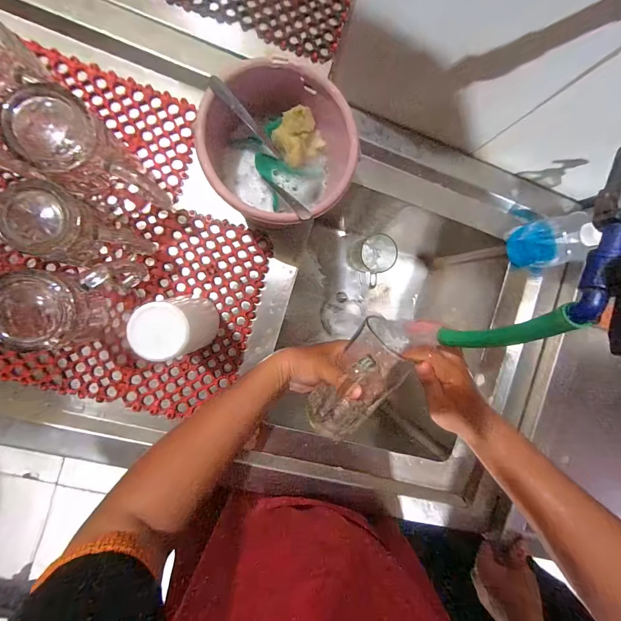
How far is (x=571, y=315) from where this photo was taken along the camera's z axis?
22.8cm

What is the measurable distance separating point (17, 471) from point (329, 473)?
143.4 centimetres

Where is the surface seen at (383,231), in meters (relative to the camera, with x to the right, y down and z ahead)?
(0.175, -0.191, 0.759)

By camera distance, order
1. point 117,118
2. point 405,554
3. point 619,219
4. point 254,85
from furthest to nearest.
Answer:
point 405,554 → point 117,118 → point 254,85 → point 619,219

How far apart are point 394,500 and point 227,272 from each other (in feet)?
1.487

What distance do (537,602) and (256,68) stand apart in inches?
31.57

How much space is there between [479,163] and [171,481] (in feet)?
2.016

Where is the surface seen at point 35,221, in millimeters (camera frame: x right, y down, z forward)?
(-288, -94, 331)

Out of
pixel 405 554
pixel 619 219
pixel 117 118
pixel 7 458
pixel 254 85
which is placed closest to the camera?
pixel 619 219

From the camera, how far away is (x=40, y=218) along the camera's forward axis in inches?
13.18

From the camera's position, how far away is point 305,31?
18.29 inches

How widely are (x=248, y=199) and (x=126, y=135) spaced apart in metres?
0.201

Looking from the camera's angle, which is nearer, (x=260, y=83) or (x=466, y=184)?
(x=260, y=83)

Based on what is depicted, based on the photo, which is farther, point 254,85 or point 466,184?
point 466,184

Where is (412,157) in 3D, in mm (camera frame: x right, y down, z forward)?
(163, -245, 505)

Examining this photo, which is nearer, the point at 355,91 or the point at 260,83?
the point at 260,83

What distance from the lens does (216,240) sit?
1.539 feet

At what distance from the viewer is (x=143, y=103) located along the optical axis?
439 mm

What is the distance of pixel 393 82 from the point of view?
17.91 inches

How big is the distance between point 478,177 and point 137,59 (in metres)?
0.537

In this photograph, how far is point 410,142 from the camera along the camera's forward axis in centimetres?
49.7

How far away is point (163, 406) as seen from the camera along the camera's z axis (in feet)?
1.524

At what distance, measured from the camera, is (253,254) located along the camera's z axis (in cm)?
47.6
